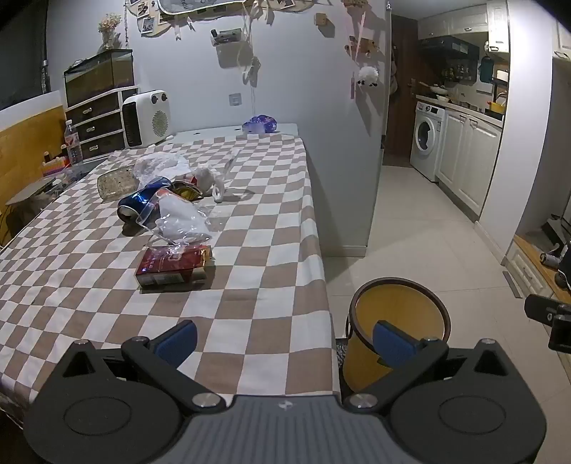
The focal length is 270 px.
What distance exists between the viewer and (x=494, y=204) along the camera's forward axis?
4.826ft

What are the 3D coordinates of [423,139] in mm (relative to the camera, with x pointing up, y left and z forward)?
(1349, -1529, 2454)

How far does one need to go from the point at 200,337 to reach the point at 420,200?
2357 mm

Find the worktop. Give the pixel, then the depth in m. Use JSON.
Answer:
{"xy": [268, 214], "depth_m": 0.414}

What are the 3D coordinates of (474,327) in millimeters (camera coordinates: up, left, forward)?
(-336, -954, 1072)

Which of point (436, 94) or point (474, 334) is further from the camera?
point (436, 94)

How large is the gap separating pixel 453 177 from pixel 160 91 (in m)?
2.39

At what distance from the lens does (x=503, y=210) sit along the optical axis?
54.20 inches

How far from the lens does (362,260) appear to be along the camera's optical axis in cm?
149.1

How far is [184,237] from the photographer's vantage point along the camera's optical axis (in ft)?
1.16

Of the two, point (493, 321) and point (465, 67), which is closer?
point (493, 321)

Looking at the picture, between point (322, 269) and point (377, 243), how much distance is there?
4.702 ft

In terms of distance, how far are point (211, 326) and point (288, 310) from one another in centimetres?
7.7

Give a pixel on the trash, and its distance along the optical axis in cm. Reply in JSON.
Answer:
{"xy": [171, 211], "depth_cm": 35.9}

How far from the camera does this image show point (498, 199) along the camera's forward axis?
1.42 metres

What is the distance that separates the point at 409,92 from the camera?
2.53 meters

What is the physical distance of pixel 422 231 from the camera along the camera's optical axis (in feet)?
5.67

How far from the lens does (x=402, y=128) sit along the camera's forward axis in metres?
2.80
